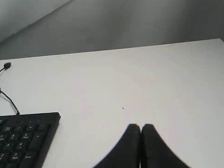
jaw tip to the keyboard at <18, 146> distance - 288mm
